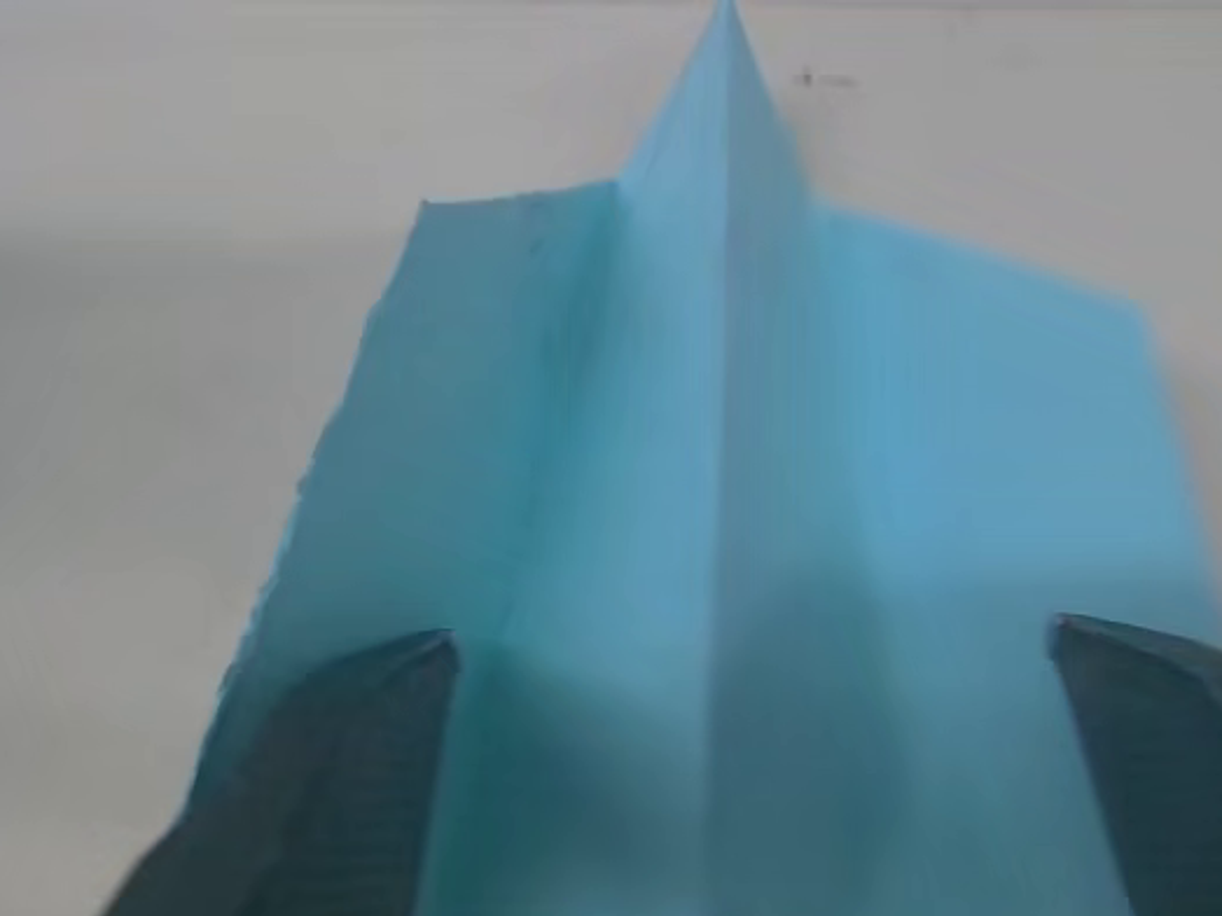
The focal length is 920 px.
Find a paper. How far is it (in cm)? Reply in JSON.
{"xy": [884, 421], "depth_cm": 12.4}
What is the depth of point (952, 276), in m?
0.136
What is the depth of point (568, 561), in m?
0.105
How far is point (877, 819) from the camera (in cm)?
9.7
